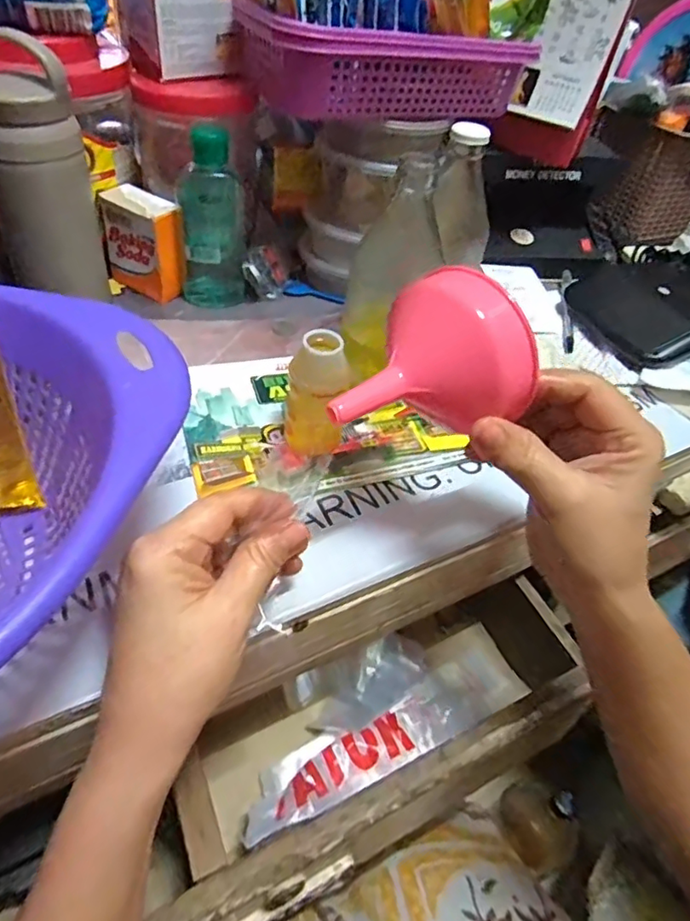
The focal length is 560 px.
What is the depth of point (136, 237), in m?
0.47
